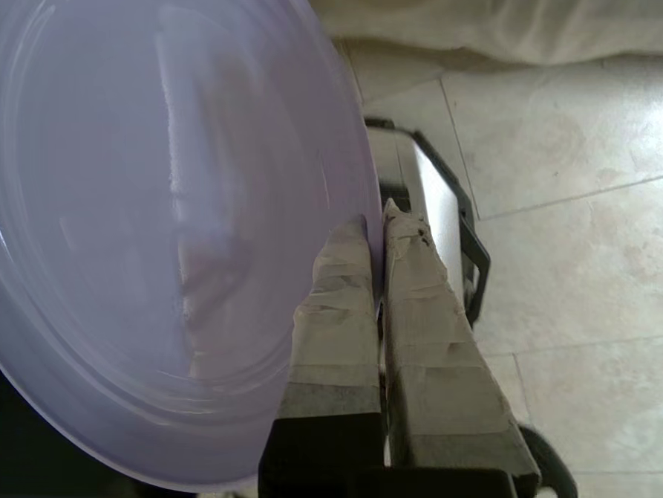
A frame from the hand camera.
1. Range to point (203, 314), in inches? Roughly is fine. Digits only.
7
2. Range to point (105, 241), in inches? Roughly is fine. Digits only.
8
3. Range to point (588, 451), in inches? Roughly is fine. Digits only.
44
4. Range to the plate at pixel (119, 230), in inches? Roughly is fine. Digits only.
8
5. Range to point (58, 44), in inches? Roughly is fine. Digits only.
7
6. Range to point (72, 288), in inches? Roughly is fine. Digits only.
8
